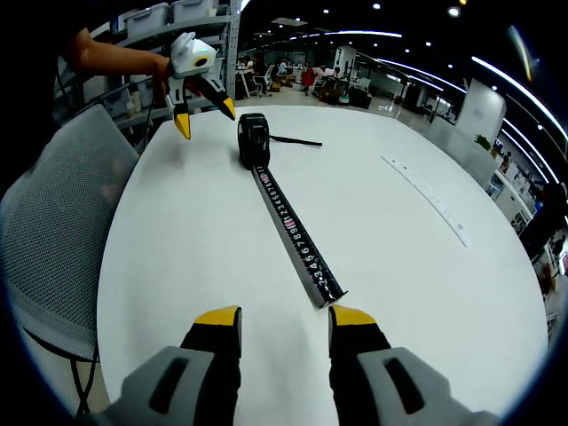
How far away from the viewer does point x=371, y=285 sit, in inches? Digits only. 7.2
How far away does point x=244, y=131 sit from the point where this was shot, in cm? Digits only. 27.2
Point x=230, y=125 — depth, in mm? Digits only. 448
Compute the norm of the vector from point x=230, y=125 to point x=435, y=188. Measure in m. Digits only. 0.560
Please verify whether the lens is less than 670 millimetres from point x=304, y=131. yes
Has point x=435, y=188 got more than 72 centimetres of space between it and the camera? no
